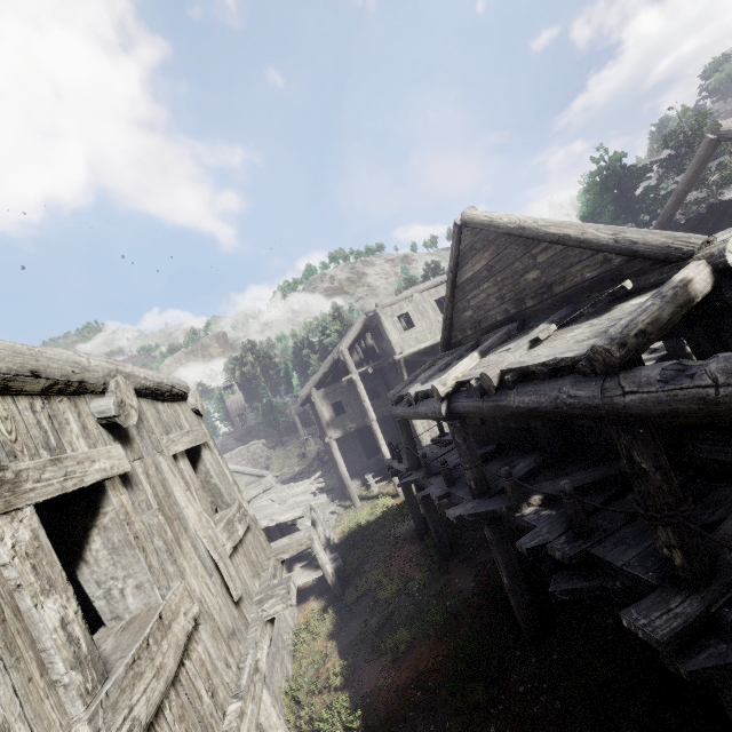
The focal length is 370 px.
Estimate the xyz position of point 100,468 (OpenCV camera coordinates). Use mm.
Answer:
(-1758, 677, 2420)

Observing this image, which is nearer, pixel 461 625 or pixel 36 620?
pixel 36 620

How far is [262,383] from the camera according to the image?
7450 cm

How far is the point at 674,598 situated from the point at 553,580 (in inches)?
68.5

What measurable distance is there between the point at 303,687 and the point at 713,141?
20.6 meters

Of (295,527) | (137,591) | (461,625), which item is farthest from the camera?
(295,527)

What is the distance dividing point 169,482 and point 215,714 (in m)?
1.83

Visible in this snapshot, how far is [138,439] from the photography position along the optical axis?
3305mm

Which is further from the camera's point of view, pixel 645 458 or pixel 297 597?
pixel 297 597

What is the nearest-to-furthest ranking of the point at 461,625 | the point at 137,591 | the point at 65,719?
the point at 65,719 < the point at 137,591 < the point at 461,625

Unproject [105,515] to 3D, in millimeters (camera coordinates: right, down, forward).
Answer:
(-1757, 1008, 2471)

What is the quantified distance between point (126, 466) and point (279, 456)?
43.6 meters

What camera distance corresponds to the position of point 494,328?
9758 mm

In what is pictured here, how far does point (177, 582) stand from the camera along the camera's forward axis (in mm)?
2729

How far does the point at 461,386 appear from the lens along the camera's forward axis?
830 centimetres

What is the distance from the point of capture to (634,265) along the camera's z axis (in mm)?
5660

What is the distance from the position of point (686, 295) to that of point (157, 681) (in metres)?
6.19

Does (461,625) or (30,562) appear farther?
(461,625)

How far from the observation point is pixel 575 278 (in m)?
6.74

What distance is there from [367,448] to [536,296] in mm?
21894

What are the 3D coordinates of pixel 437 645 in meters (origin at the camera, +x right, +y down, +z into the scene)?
(1.82, 7.12, 9.32)

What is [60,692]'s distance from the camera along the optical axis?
61.3 inches

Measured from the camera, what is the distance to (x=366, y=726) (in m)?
8.52
